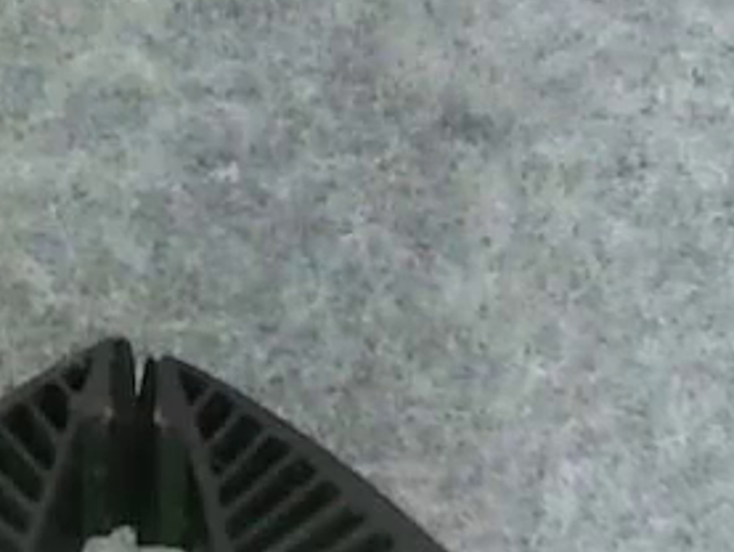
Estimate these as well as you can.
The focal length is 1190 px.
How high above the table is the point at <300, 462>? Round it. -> 4 cm
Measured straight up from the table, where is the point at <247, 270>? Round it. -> 0 cm
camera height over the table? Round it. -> 15 cm
